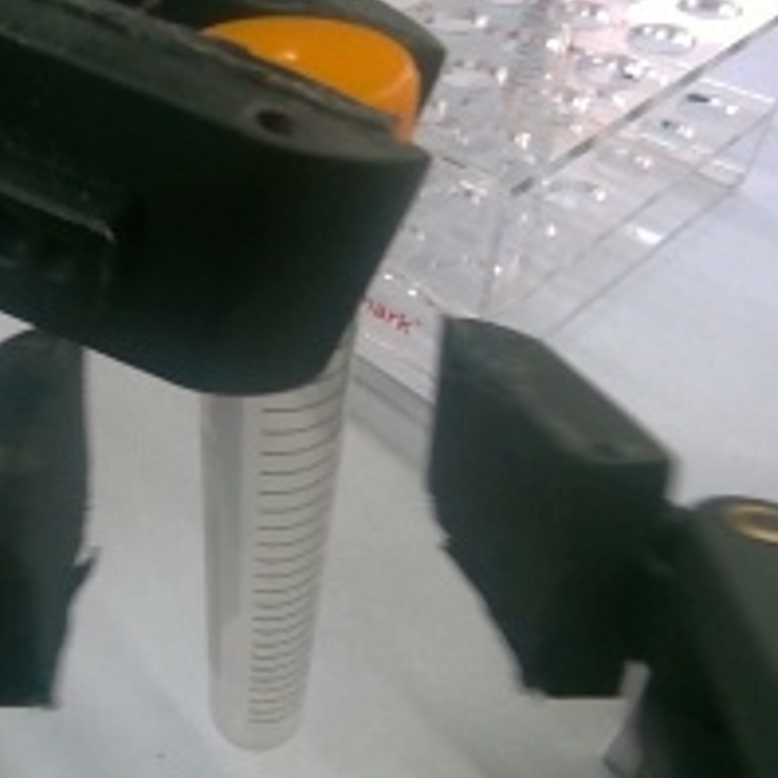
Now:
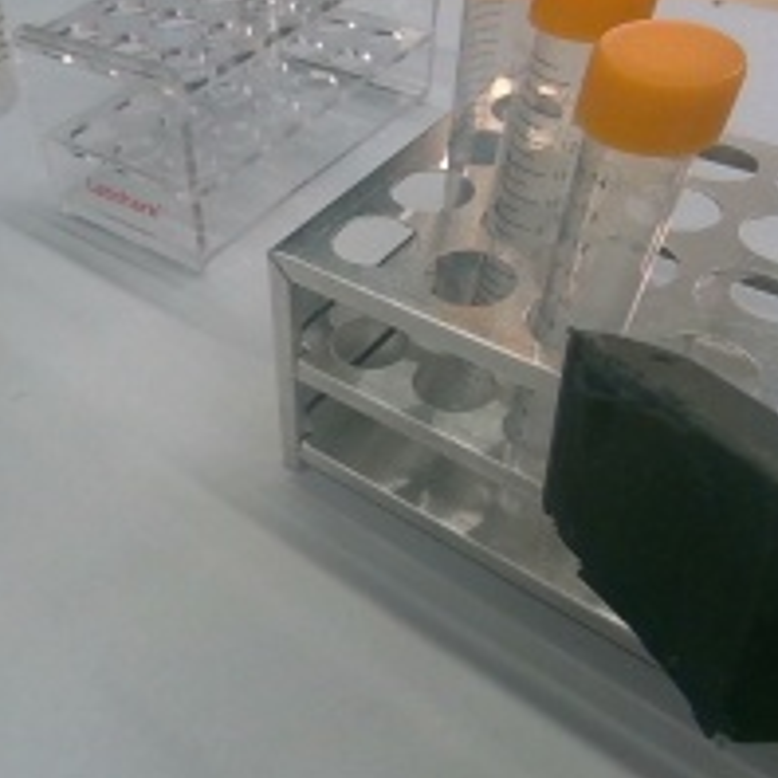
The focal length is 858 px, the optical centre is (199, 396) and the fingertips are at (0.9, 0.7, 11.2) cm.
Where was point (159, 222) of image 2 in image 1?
[415, 342]
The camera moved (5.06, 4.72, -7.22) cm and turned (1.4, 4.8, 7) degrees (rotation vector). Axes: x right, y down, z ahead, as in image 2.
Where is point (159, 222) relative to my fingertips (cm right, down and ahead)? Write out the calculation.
Same point in image 1: (415, 342)
Lens distortion: small
Without the rotation = (415, 342) rotated by (-1.4, -4.8, -7) degrees = (333, 343)
Disparity in x = 333 - 159 = 174 px
Pixels from centre = 333 - 199 = 134 px
Depth = (focal length * move right - pixels from centre * move ahead) / disparity = (858 * 5.06 - 134 * (-7.22)) / 174 = (4341.48 - (-967.48)) / 174 = 5308.96 / 174 = 30.5 cm
Right of the camera = (x - centre x) * depth / focal length = (159 - 199) * 30.5 / 858 = -1.4 cm
Down from the camera = (y - centre y) * depth / focal length = (222 - 396) * 30.5 / 858 = -6.2 cm
From the fingertips = (right, down, depth) - fingertips = (-1.4, -6.2, 30.5) - (0.9, 0.7, 11.2) = (-2.3, -6.9, 19.3) cm
Would closing now pinch that exact spot? no
